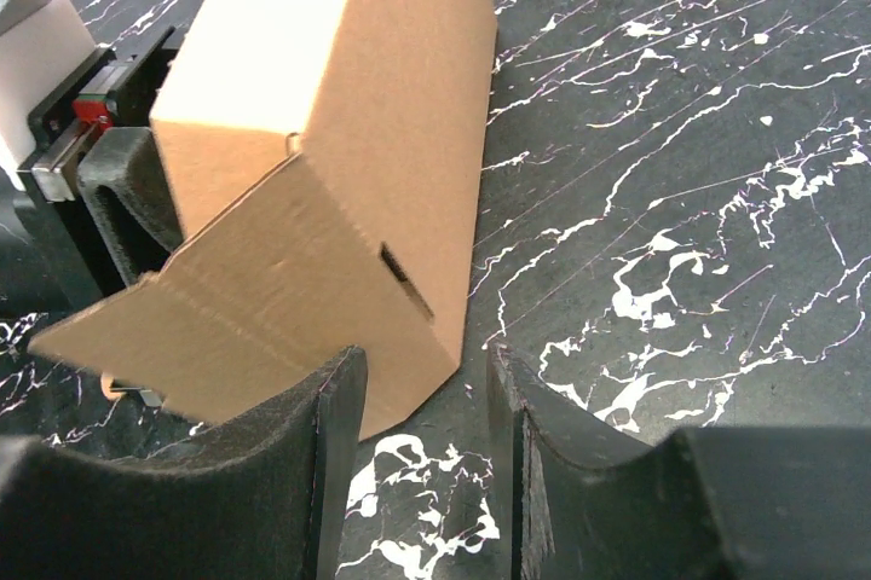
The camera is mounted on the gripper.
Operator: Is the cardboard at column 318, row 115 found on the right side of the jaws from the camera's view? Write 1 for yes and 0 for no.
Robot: 0
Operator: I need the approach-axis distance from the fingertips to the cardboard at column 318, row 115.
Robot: 1.9 centimeters
